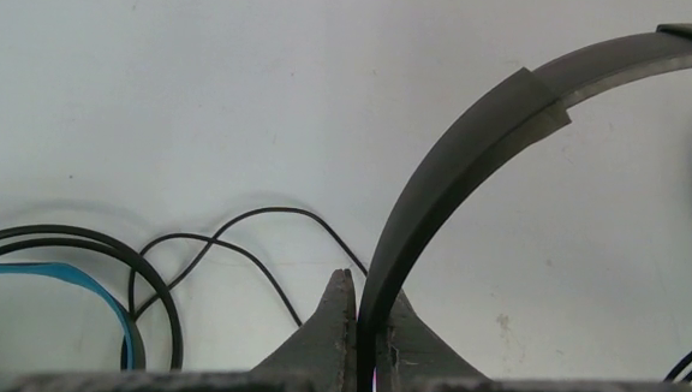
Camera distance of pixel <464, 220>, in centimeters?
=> 45.0 centimeters
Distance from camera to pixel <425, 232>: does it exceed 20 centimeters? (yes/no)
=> No
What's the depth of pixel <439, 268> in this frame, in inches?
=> 17.0 inches
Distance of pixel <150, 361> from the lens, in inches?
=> 14.8 inches
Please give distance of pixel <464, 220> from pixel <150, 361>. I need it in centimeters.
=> 27.5 centimeters
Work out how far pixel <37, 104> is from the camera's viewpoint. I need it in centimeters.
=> 43.3 centimeters
